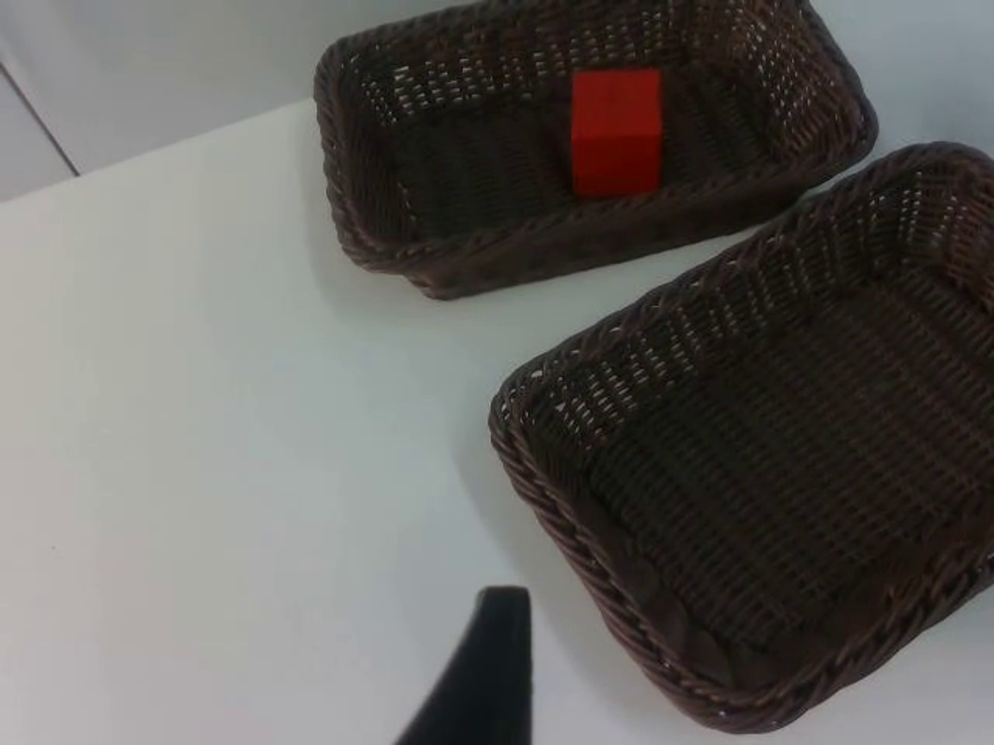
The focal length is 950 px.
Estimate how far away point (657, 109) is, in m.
0.527
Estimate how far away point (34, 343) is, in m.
0.581
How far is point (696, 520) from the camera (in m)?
0.457
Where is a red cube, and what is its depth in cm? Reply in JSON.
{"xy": [615, 101], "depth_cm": 53.2}
